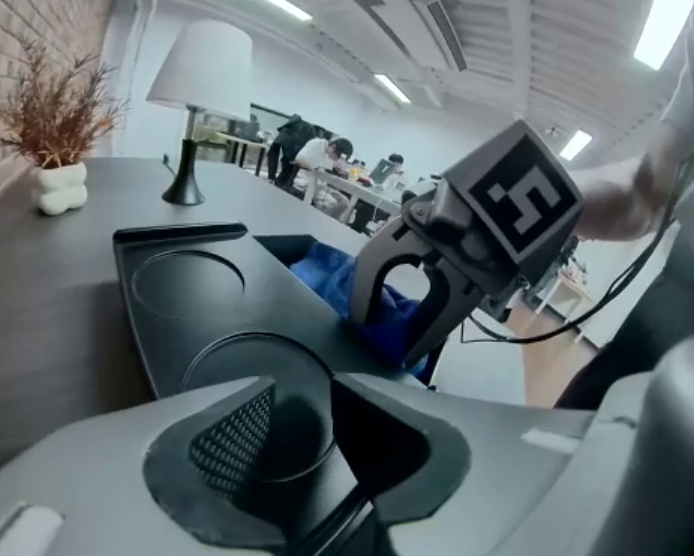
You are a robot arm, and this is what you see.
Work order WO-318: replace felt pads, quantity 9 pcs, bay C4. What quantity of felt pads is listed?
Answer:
The work order lists 9 pcs of felt pads.
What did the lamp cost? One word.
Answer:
Unknown
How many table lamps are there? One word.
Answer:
One
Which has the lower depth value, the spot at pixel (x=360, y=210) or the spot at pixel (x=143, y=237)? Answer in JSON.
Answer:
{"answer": "spot at pixel (x=143, y=237)"}
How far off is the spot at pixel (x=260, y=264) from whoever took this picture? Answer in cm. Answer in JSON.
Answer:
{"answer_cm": 19.7}
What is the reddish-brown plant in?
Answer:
A white, rounded vase
